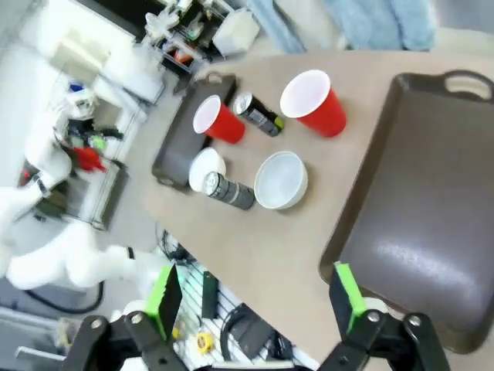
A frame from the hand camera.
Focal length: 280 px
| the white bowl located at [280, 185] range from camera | 23 inches |
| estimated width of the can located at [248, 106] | 2 inches |
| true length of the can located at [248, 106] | 5 inches |
